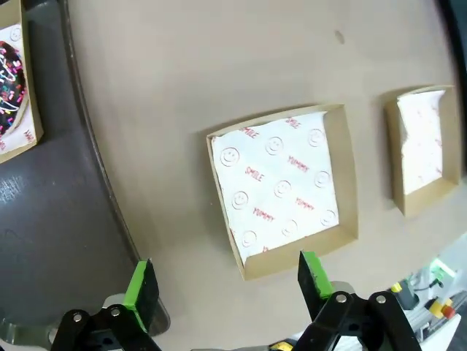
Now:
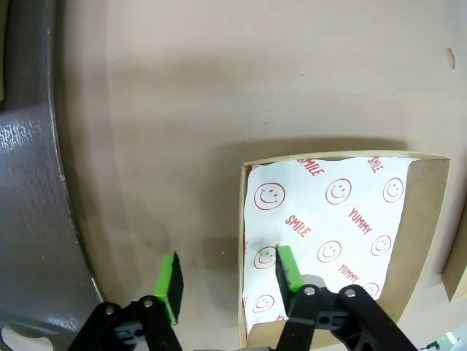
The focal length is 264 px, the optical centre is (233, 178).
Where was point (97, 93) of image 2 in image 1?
[112, 116]
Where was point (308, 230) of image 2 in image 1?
[262, 176]
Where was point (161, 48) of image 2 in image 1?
[146, 83]
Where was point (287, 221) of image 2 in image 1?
[246, 172]
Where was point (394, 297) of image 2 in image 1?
[349, 217]
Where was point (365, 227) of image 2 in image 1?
[303, 167]
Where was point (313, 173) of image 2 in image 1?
[252, 136]
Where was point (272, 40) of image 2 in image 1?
[209, 64]
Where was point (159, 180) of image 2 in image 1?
[160, 162]
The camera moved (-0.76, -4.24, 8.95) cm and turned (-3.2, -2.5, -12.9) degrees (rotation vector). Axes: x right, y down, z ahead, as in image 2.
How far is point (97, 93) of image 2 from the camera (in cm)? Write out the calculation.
Same point in image 1: (112, 116)
Lens distortion: too large to triangulate
Depth by eye ≈ 12.9 cm
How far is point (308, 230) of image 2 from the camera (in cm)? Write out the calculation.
Same point in image 1: (262, 176)
Lens distortion: small
Corrected for the turn = (262, 176) rotated by (3.2, 2.5, 12.9) degrees = (275, 169)
Parallax in y = 169 − 230 = -61 px
Pixels from centre = 169 − 178 = -9 px
Depth = (focal length × move down − pixels from centre × move ahead) / parallax = (264 × (-4.24) − (-9) × 8.95) / (-61) = (-1119.36 − (-80.55)) / (-61) = -1038.81 / (-61) = 17.0 cm
